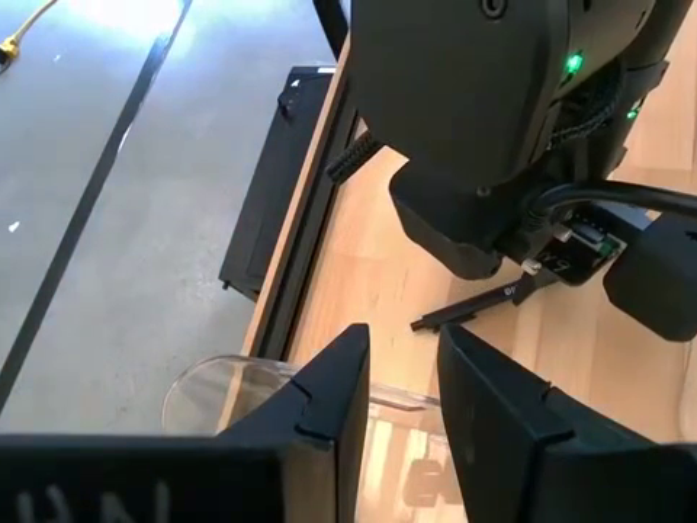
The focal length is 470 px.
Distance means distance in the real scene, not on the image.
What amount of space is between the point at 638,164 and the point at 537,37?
267mm

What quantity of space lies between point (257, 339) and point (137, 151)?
5.126ft

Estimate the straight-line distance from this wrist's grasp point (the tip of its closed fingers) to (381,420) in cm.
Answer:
21.0

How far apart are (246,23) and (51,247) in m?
1.061

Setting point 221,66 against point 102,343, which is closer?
point 102,343

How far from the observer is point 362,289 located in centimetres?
33.9

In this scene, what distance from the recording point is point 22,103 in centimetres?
198.1

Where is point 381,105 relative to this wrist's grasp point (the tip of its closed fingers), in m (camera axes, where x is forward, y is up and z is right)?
(0.038, 0.069, -0.003)

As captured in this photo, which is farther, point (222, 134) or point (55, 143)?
point (55, 143)

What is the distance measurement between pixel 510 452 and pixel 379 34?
11.3cm

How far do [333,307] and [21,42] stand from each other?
8.392 ft

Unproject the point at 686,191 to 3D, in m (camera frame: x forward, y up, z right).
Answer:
(0.301, 0.046, 0.223)

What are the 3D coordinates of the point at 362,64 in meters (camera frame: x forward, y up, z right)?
(0.143, 0.059, 0.004)

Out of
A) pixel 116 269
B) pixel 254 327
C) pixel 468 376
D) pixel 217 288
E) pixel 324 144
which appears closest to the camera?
pixel 468 376

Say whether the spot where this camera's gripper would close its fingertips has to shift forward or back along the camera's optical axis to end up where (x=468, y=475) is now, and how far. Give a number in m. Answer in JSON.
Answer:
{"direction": "back", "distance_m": 0.026}

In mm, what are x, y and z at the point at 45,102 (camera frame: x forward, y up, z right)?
(1940, 646, -1230)

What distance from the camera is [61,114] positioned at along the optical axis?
74.15 inches

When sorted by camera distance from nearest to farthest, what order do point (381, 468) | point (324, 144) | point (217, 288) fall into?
point (381, 468), point (324, 144), point (217, 288)

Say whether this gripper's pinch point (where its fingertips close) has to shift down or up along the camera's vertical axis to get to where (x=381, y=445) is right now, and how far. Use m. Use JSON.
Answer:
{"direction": "down", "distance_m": 0.096}

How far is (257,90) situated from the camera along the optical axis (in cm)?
160.8

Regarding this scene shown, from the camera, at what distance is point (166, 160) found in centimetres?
161.0

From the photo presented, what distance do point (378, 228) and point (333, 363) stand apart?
0.906ft

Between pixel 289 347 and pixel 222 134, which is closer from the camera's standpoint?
pixel 289 347

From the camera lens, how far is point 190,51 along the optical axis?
1802 millimetres

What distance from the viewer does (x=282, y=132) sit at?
850 mm

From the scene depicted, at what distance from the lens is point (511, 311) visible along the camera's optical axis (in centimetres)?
30.4

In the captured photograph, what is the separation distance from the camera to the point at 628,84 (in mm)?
152
